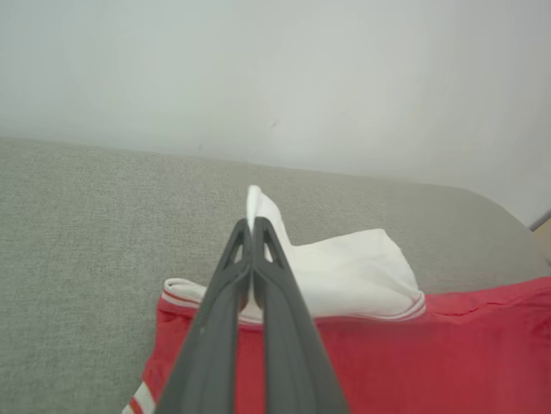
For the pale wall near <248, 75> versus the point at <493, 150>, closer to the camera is the pale wall near <248, 75>.
